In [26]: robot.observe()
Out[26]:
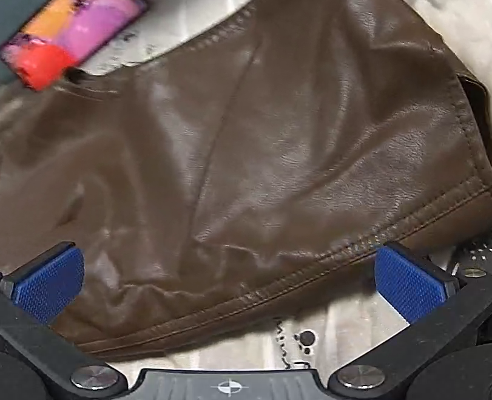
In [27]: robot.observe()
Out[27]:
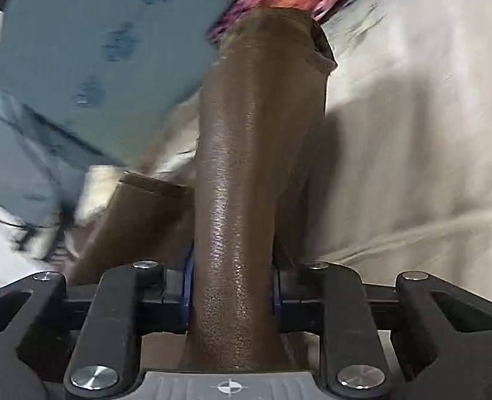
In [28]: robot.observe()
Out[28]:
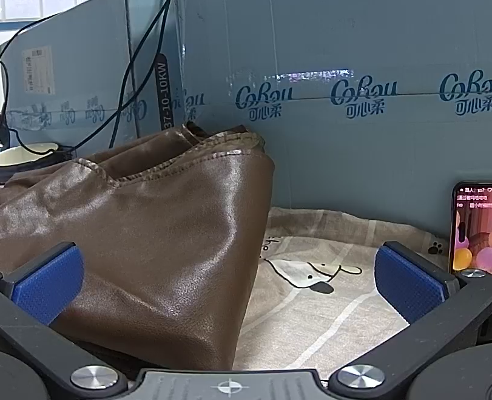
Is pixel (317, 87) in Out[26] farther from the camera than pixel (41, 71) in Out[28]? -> no
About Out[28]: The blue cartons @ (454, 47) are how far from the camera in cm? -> 29.3 centimeters
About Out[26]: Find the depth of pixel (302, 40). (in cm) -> 23.3 centimeters
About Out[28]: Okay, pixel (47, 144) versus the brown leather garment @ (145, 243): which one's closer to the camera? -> the brown leather garment @ (145, 243)
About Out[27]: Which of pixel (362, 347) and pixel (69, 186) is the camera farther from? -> pixel (69, 186)
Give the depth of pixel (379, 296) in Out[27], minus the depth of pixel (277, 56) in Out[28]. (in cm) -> -26.8 centimeters
